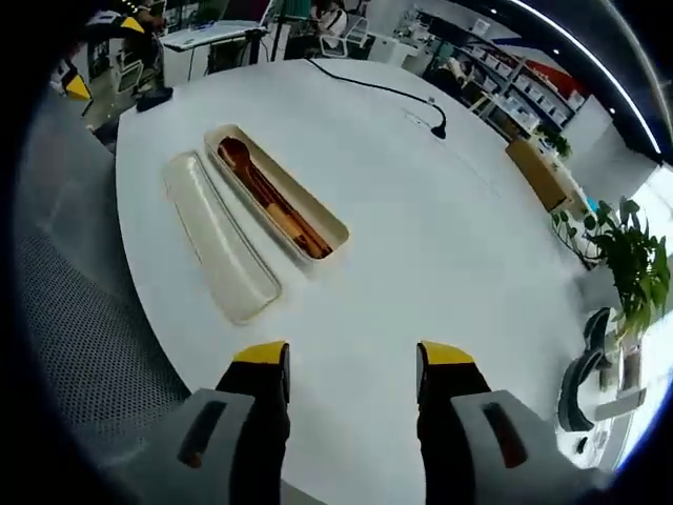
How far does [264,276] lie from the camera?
7.43 inches

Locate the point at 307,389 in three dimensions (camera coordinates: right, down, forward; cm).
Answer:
(-3.1, 11.4, 15.0)

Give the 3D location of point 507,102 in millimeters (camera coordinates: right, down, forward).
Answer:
(2352, -2118, 2070)

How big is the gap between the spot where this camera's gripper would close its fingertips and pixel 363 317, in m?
0.067

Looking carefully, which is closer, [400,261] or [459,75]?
[400,261]

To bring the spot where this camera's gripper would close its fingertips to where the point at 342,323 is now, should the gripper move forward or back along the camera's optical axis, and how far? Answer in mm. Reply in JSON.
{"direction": "forward", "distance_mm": 59}

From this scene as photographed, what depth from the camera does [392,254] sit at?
238 millimetres

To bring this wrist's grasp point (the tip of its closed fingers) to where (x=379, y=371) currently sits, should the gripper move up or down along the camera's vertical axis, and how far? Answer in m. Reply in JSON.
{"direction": "down", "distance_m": 0.054}

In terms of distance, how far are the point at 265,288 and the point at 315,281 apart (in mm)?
46

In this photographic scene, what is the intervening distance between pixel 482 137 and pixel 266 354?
826mm

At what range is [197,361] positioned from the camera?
135mm

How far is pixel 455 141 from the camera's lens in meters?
0.469

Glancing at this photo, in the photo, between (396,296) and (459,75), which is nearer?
(396,296)

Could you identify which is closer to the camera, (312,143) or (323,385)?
(323,385)

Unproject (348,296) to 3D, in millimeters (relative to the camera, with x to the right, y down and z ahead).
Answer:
(2, 45, 201)

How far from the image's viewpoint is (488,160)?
0.486 meters

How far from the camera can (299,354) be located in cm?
16.4

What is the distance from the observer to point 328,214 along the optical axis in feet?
0.702

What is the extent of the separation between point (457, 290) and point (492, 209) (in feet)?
0.743

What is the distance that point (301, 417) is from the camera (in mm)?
137

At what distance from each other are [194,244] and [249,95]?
1.173 ft

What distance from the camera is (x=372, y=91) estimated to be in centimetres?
50.0

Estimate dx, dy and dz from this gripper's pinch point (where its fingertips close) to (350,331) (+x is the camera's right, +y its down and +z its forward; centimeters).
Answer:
(-0.7, 1.8, 5.7)

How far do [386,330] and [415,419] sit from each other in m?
0.095

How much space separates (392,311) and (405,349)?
0.129 feet

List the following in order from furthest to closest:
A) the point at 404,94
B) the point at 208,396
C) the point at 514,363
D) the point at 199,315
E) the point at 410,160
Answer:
1. the point at 404,94
2. the point at 410,160
3. the point at 514,363
4. the point at 199,315
5. the point at 208,396

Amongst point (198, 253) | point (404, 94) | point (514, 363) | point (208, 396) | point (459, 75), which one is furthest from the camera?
point (459, 75)
